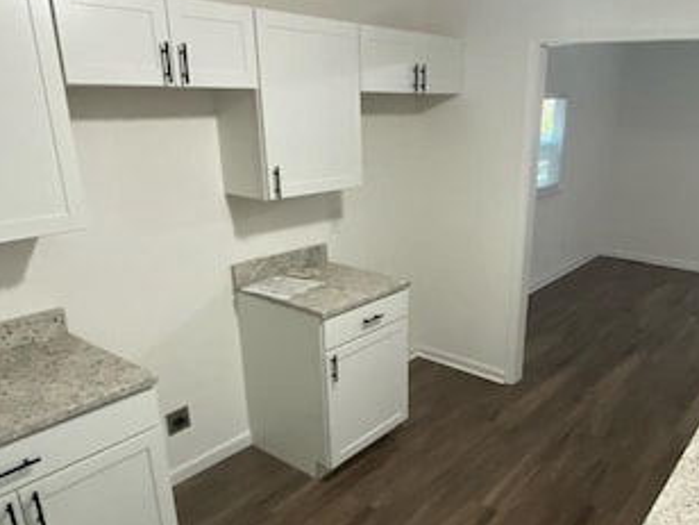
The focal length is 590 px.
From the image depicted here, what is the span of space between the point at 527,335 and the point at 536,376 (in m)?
0.70

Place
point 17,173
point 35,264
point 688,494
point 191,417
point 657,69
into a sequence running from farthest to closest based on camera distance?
point 657,69
point 191,417
point 35,264
point 17,173
point 688,494

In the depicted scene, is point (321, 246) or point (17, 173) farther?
point (321, 246)

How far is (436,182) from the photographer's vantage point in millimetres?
3758

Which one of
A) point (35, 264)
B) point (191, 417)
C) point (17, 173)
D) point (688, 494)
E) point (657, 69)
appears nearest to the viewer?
point (688, 494)

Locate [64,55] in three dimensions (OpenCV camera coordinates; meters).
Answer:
(-0.85, -0.62, 2.03)

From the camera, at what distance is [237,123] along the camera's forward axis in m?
2.70

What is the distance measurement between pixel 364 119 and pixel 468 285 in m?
1.21

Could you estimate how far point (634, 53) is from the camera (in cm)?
586

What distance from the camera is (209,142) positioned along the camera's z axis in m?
2.77

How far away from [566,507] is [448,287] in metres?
1.68

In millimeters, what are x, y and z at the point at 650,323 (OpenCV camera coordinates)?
(2491, 511, 4523)

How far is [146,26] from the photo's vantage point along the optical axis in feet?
7.20

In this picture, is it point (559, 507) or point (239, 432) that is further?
point (239, 432)

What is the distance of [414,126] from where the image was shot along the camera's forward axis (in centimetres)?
372

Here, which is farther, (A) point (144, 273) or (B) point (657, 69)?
(B) point (657, 69)

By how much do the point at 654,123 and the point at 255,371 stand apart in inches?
197

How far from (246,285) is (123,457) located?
3.76 ft

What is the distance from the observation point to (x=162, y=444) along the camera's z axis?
2.12 m

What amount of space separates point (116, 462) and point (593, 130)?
5.34 meters

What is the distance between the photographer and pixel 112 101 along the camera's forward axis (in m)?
2.45

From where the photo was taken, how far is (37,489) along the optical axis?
1.83 metres

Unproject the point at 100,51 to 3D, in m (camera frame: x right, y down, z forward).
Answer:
(-0.77, -0.67, 2.11)
